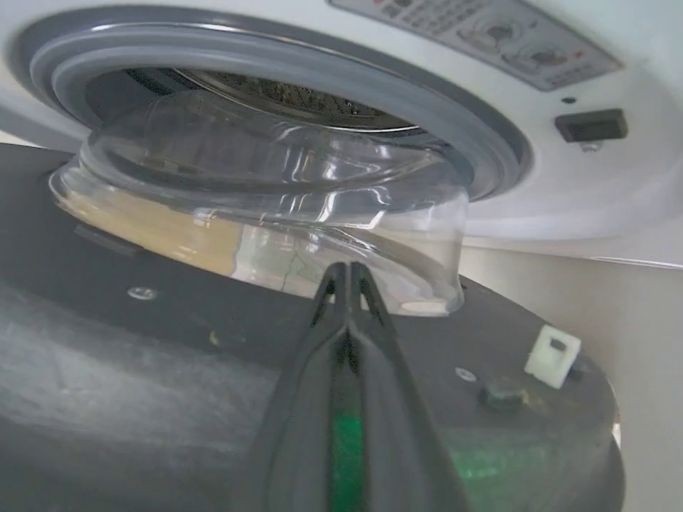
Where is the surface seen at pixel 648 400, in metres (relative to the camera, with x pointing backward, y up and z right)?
(-0.458, -0.195, 0.415)

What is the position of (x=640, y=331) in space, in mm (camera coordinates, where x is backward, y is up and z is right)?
(-472, -105, 413)

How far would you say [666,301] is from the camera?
456 millimetres

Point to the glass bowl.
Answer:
(257, 212)

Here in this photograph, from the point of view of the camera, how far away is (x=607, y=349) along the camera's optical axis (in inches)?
19.49

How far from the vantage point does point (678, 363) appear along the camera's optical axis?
441 millimetres

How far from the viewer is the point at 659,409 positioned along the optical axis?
0.448 m

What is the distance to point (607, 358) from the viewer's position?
1.620 ft

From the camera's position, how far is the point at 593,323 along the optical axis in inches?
20.12

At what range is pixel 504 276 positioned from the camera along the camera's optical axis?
0.609 meters

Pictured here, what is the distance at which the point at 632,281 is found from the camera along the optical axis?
1.583 ft

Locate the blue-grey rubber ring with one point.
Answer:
(286,72)
